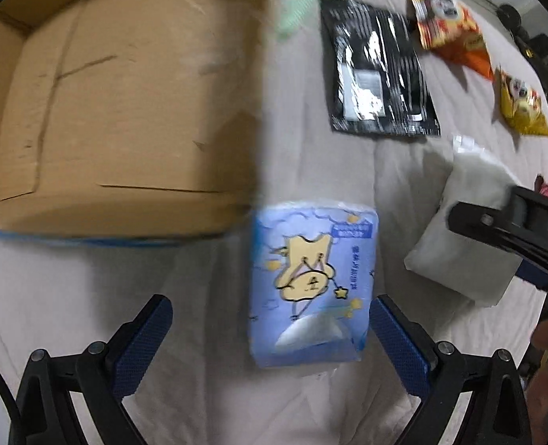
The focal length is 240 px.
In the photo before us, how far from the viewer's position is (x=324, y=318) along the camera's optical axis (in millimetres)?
119

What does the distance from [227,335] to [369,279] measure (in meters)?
0.08

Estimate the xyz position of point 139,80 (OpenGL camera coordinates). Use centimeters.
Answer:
(-7.6, 8.2, -10.7)

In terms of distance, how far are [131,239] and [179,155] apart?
51 mm

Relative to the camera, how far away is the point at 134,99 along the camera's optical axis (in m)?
0.11

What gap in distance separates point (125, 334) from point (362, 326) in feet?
0.39

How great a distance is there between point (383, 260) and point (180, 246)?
10.8cm

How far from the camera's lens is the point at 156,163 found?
111 mm

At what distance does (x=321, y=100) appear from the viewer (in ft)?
0.36

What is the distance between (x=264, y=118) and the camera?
112 millimetres

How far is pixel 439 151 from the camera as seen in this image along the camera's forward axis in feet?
0.38

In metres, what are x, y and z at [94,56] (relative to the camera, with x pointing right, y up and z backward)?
(-0.120, 0.113, -0.100)

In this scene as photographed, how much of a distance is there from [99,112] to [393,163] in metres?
0.17

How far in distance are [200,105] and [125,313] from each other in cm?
12.4

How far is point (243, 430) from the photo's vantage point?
12.9cm

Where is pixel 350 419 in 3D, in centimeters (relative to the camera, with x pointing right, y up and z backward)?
(5.9, -15.0, -13.4)

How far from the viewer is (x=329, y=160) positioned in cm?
11.3

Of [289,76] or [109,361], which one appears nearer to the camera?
[109,361]

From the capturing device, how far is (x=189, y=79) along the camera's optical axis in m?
0.11

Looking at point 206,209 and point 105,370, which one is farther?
point 206,209
